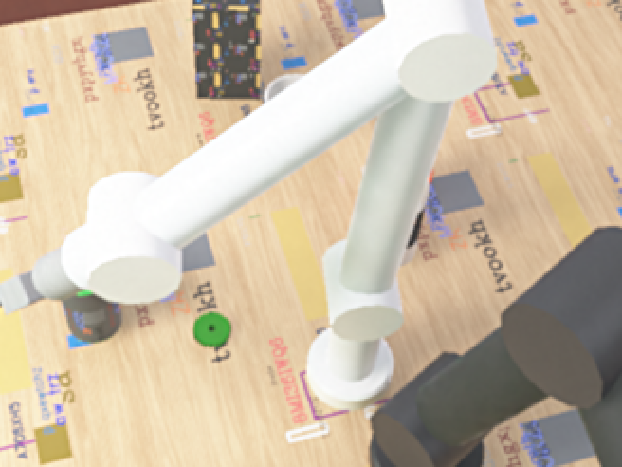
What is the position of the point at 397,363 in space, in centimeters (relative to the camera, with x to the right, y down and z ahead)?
(10.6, 15.9, 135.0)

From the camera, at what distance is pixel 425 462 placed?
1.141 meters

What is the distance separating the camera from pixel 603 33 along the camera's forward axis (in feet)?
5.534

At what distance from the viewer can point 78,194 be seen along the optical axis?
4.822ft

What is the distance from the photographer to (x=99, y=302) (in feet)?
4.177

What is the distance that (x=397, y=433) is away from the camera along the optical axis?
115.6 centimetres

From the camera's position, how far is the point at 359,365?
4.132 ft

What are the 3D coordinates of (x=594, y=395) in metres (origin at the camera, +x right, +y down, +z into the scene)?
(0.213, 0.122, 0.821)

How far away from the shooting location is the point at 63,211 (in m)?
1.453

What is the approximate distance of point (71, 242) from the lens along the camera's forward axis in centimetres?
97.7

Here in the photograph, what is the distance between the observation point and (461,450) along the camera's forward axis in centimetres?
115.4
